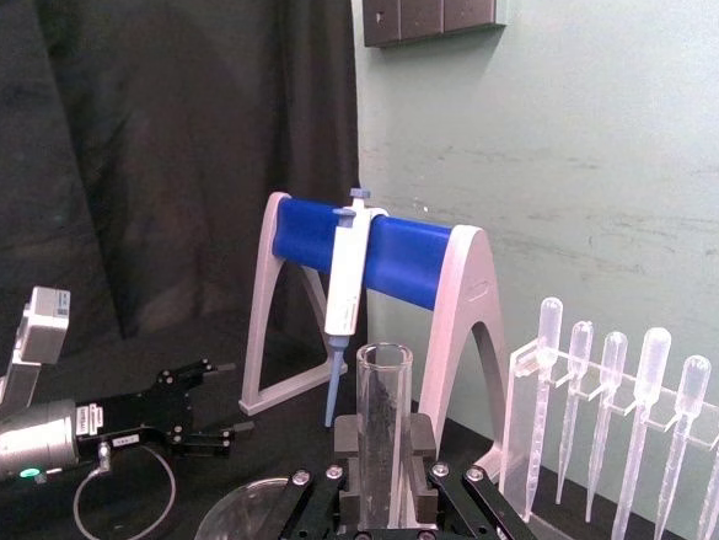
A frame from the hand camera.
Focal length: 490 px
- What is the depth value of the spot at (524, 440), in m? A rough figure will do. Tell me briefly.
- The spot at (524, 440) has a depth from the camera of 0.39m.
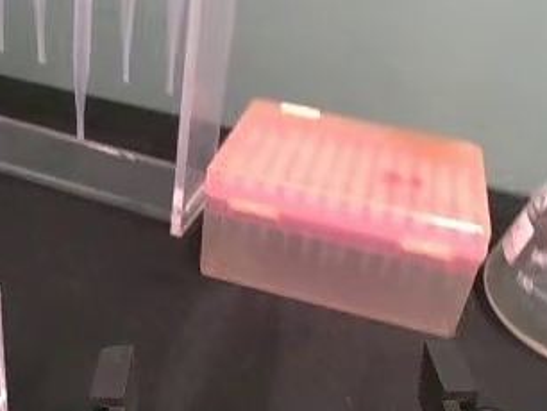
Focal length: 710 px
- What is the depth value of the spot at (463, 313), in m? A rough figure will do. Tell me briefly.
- The spot at (463, 313) has a depth from the camera of 0.32m.
